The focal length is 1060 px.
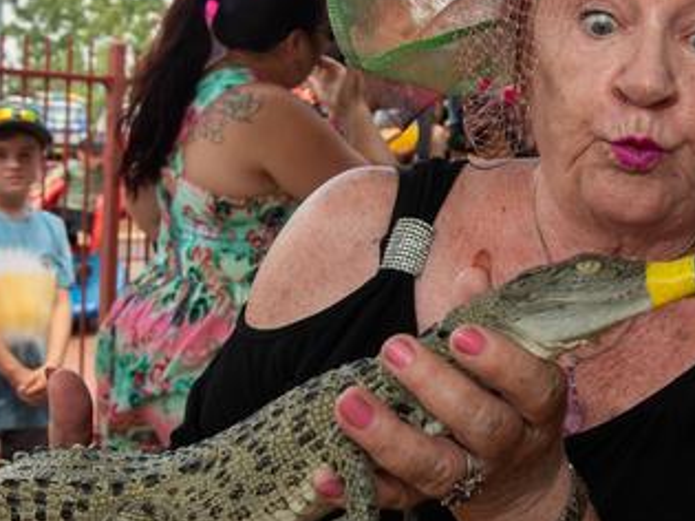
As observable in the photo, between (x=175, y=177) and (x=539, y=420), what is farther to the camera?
(x=175, y=177)

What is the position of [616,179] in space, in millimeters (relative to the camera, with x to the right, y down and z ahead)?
(380, -113, 1467)

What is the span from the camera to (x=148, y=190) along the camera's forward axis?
3.95m

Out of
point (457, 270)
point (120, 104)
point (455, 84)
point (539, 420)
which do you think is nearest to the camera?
point (539, 420)

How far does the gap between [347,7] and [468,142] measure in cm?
37

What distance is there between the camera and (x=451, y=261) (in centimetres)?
175

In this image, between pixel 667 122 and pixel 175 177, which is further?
pixel 175 177

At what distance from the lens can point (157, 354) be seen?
3488mm

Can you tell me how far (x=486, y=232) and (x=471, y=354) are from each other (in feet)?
2.15

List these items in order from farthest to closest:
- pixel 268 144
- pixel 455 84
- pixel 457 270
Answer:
pixel 268 144 → pixel 455 84 → pixel 457 270

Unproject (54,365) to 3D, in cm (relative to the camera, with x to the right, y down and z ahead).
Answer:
(-136, 49, 514)

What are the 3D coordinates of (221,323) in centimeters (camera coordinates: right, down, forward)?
(-40, 20, 345)

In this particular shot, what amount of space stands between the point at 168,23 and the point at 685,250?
8.10ft

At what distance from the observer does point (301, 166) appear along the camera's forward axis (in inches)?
134

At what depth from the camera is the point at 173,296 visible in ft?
11.6

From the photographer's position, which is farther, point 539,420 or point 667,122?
point 667,122

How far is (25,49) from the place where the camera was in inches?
279

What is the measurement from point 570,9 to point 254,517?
2.87 ft

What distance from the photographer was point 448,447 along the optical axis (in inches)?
47.1

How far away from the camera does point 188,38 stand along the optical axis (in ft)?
11.9

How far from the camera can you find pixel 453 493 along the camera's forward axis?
1.23 meters

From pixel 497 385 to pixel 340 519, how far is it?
489mm

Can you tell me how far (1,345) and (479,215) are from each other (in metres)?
3.70
